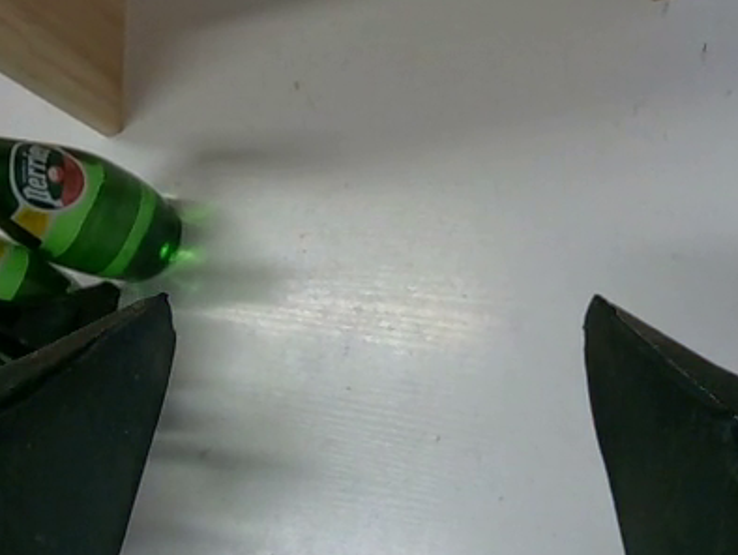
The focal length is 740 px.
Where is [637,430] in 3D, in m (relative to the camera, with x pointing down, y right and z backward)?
(0.023, 0.041, -0.113)

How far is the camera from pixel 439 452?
40.9 cm

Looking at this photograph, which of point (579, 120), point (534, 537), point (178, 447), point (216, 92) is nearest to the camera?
point (534, 537)

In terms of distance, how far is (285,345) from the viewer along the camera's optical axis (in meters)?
0.453

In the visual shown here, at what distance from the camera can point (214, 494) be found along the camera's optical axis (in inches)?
17.65

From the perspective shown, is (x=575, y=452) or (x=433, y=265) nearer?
(x=575, y=452)

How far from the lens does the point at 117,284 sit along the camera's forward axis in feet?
1.636

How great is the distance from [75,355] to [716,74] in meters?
0.397

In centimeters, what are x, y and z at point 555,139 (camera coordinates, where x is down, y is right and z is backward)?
(-8.1, 11.0, -42.4)

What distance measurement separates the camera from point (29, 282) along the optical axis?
1.305 feet

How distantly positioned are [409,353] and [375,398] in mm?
32

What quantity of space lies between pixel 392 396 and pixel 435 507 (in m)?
0.064

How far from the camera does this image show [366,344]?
0.436 meters

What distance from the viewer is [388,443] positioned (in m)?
0.419

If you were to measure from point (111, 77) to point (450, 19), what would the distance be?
0.247 metres

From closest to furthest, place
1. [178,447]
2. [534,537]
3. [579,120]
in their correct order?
[534,537]
[579,120]
[178,447]

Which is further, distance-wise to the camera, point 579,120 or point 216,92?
point 216,92

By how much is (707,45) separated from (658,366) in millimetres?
368

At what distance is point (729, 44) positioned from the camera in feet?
1.318

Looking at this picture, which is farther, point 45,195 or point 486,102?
point 486,102

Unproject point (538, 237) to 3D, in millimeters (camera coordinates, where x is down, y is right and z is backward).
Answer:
(-23, 97, -416)

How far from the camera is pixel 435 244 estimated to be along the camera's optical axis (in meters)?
0.435

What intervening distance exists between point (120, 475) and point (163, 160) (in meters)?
0.416
